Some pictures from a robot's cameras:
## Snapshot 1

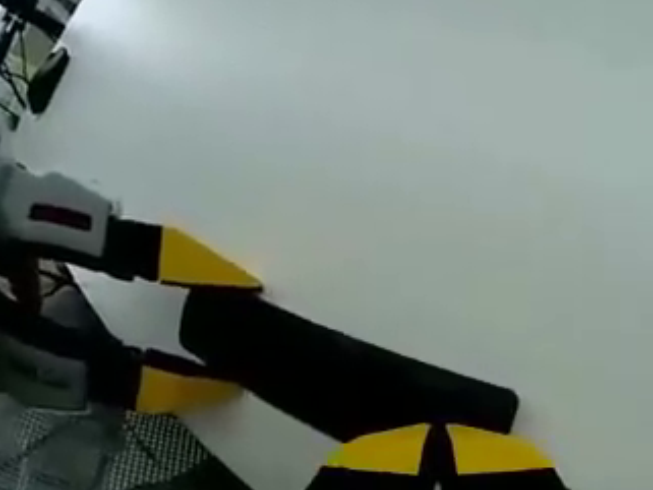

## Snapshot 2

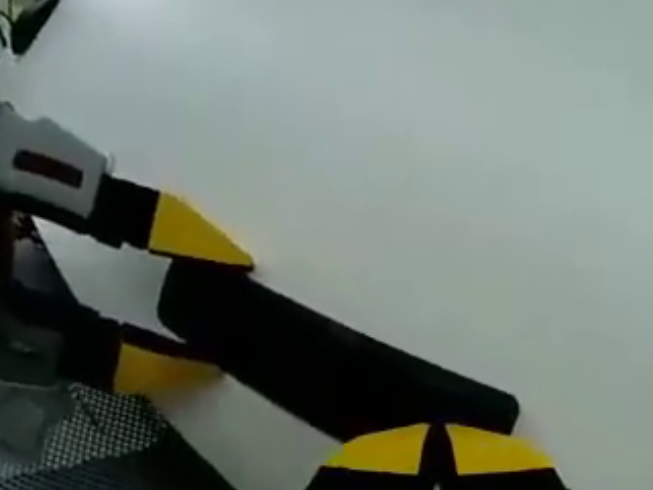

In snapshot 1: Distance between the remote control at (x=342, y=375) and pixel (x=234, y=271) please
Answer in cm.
6

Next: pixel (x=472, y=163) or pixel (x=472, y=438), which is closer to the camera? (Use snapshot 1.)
pixel (x=472, y=438)

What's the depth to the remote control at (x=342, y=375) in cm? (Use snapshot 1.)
15

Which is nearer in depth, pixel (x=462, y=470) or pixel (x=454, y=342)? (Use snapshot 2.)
pixel (x=462, y=470)

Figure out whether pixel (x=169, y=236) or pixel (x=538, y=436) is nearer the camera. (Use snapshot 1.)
pixel (x=538, y=436)

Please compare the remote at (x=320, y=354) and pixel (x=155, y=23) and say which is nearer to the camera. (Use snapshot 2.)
remote at (x=320, y=354)

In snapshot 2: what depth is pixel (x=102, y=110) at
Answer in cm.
27

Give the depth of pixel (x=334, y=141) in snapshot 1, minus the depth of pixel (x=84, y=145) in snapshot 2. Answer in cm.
5

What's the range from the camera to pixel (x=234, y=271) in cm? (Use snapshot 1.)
18

